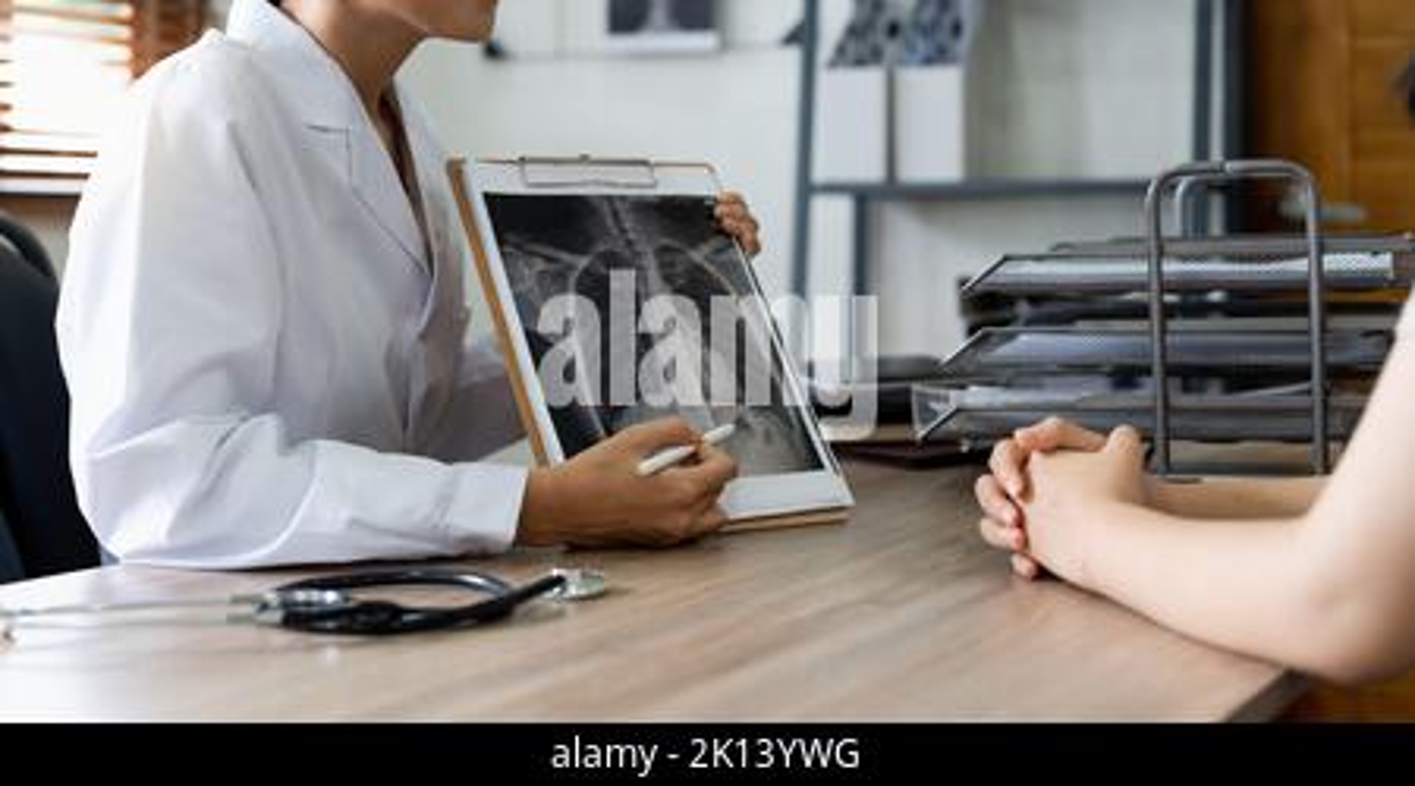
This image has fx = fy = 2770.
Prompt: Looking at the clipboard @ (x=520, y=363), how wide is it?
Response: 0.22 m

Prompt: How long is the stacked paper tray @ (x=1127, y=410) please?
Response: 0.33 m

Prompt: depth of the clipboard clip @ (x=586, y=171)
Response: 2.03 m

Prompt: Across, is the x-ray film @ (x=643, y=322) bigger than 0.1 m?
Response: Yes

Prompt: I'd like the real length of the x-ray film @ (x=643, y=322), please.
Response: 0.36 m

